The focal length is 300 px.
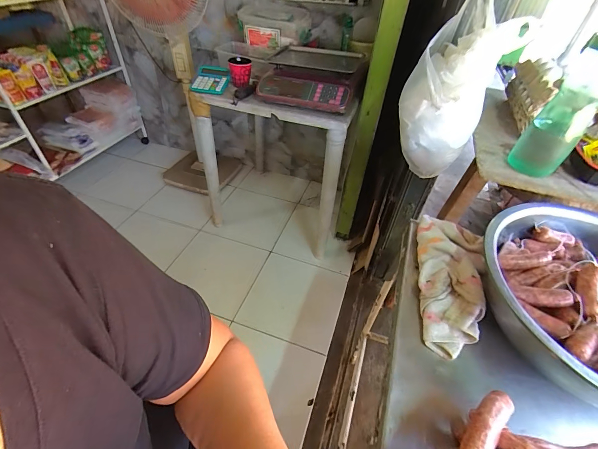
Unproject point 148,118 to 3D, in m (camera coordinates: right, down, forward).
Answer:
(-0.931, -0.655, 1.848)

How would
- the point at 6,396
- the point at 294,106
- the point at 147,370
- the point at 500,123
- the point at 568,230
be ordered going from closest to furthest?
the point at 6,396 < the point at 147,370 < the point at 568,230 < the point at 500,123 < the point at 294,106

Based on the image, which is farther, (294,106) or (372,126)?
(372,126)

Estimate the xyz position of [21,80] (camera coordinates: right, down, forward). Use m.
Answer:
(-1.213, -0.631, 1.307)

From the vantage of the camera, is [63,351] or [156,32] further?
[156,32]

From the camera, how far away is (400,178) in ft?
3.37

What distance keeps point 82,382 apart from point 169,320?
76 millimetres

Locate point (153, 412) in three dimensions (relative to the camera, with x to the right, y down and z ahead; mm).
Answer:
(-152, 196, 312)

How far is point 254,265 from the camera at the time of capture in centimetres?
138.7

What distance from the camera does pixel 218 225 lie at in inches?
58.39

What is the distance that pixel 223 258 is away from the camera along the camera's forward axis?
1403 mm

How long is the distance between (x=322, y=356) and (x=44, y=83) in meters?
1.70

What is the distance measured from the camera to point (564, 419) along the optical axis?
441mm

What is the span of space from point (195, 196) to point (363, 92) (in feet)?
3.60

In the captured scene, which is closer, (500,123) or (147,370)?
(147,370)

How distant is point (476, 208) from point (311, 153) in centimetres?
99.3

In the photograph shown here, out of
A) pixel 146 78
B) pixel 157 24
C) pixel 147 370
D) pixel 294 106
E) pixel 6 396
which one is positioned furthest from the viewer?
pixel 146 78

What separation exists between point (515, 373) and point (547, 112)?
48.7 cm

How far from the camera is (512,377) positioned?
476 millimetres

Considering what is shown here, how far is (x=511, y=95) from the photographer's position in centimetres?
80.6

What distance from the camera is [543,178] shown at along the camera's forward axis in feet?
1.97

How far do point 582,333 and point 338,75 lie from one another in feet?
2.95

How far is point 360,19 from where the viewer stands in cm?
123.0
